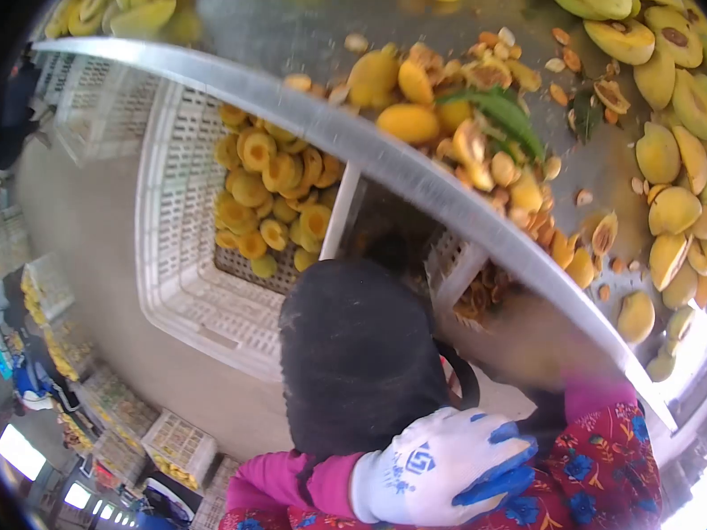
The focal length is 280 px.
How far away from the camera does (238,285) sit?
0.64m

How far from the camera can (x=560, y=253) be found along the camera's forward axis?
15.1 centimetres

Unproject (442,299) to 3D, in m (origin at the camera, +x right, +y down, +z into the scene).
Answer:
(0.117, 0.046, 0.345)

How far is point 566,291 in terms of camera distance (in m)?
0.13

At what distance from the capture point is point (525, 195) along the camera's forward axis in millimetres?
141

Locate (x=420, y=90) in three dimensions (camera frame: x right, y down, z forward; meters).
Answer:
(0.037, -0.102, 0.133)

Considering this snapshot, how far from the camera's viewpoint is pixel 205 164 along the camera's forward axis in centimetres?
48.8

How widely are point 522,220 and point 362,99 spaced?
12.7 cm

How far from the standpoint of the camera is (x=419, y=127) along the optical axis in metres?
0.14

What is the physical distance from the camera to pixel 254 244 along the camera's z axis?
0.61 m

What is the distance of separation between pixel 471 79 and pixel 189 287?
25.88 inches

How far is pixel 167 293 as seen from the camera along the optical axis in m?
0.49

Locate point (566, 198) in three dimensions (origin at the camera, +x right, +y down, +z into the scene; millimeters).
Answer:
(161, -53, 159)

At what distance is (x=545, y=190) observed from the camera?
0.512 ft
